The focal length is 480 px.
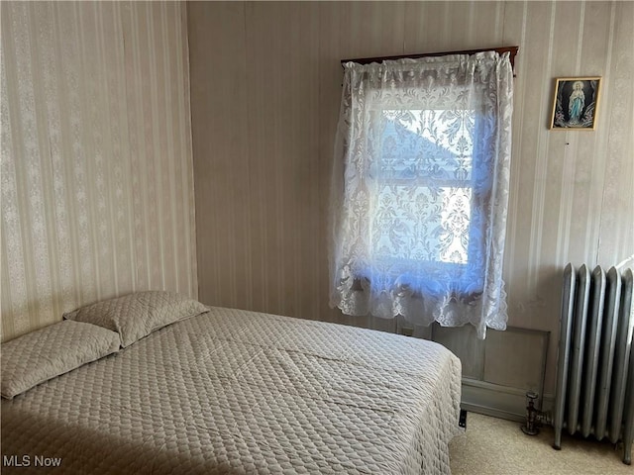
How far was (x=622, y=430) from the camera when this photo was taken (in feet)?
8.00

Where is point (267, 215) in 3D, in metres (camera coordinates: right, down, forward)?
(-0.33, -0.15, 3.23)

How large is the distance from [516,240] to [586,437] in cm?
112

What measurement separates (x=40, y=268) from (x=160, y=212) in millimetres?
903

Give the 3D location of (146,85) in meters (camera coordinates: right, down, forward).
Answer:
(-1.06, -0.94, 2.95)

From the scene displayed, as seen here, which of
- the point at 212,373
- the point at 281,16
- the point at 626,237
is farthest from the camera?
the point at 281,16

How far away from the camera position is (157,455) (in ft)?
4.88

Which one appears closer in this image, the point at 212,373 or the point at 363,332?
the point at 212,373

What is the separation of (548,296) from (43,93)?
9.24 feet

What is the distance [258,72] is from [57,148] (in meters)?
1.33

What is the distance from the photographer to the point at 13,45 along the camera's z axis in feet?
7.06

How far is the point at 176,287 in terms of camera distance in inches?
131

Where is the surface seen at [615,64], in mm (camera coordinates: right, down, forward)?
(1468, -850, 2340)

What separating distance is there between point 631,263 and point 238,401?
6.78 feet

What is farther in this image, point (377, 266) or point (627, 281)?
point (377, 266)

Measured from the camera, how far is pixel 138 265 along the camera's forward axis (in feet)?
9.69

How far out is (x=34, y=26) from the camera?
7.36 ft

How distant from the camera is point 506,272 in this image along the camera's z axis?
267 cm

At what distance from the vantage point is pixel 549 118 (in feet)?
8.16

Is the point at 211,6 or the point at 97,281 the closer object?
the point at 97,281

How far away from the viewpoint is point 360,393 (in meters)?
1.84

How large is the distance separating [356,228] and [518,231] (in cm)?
90

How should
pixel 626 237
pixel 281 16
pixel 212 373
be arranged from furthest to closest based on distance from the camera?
pixel 281 16 > pixel 626 237 > pixel 212 373
